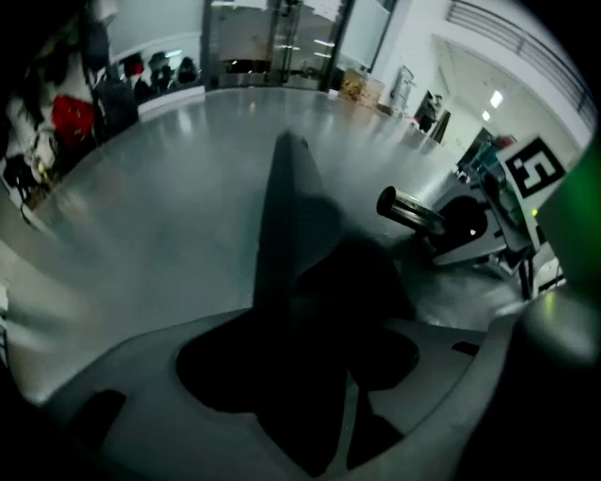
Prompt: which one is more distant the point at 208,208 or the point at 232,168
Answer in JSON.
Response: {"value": "point at 232,168"}

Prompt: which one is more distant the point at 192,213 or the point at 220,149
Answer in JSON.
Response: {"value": "point at 220,149"}

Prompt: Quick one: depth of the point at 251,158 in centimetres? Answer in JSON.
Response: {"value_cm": 23.9}

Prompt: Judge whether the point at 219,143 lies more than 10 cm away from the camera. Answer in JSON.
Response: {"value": true}

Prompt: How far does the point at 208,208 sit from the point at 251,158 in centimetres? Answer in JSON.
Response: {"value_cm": 13.6}

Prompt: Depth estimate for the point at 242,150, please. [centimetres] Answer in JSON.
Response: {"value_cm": 24.9}

